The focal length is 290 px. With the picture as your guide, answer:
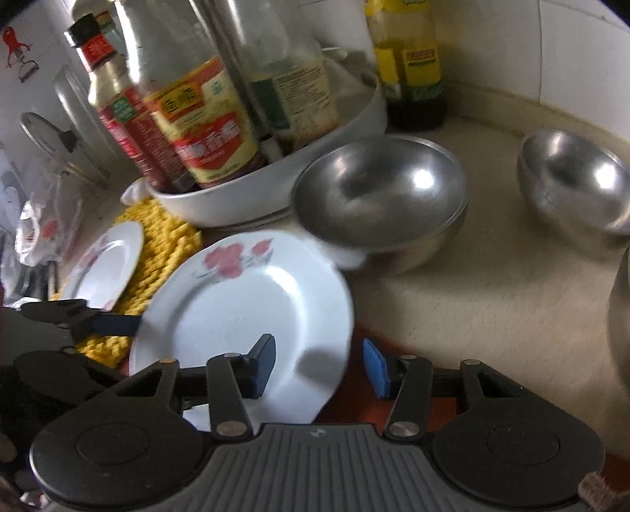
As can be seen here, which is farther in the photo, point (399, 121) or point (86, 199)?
point (86, 199)

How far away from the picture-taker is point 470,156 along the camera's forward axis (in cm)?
24.1

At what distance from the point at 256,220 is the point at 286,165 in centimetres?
6.2

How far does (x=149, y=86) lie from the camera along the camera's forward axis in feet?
0.47

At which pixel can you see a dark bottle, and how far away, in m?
[414,71], 0.226 m

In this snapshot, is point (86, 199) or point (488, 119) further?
point (86, 199)

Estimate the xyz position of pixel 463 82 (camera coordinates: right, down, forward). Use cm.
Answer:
(16.9, -22.0, 25.6)

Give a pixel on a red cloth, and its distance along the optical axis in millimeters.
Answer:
[365, 408], 144 millimeters

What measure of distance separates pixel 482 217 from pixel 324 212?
12.3cm

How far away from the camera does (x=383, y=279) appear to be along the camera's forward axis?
0.19 meters

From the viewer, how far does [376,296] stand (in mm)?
189

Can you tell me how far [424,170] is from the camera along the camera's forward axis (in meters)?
0.19

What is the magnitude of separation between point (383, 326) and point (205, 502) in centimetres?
15.3

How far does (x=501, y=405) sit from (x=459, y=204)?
0.424 ft

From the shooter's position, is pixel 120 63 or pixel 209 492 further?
pixel 120 63

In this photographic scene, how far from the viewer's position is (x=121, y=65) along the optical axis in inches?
6.26

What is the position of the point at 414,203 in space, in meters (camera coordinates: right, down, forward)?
(0.068, -0.048, 0.192)

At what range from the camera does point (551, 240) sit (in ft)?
0.56

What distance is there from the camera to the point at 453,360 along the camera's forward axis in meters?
0.15
